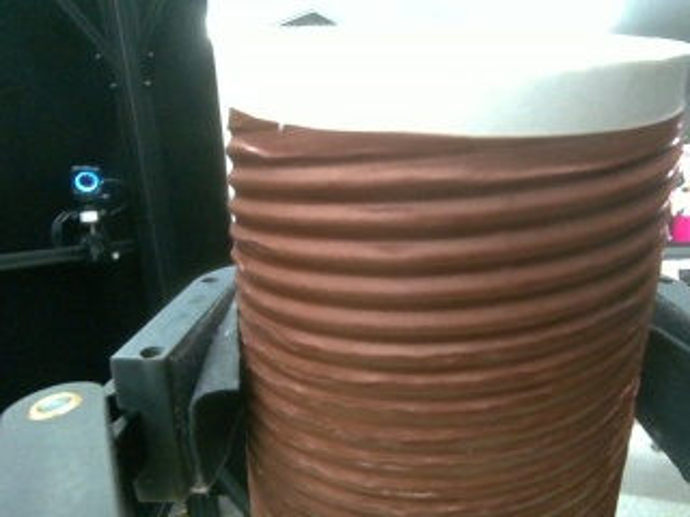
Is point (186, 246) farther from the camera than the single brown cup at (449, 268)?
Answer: Yes
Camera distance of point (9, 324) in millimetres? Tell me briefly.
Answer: Close to 1202 millimeters.
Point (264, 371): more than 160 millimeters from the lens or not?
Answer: No
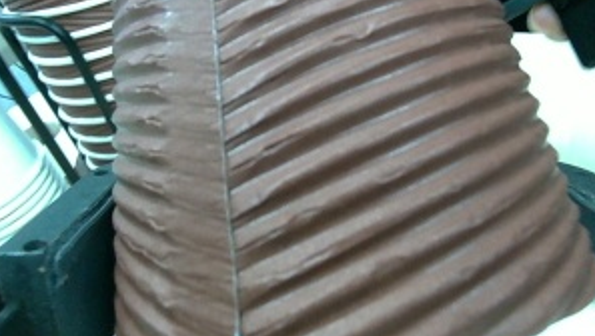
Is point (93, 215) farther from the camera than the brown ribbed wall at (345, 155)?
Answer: Yes
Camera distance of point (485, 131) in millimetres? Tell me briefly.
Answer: Close to 56 millimeters.
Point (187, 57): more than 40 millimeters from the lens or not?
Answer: Yes
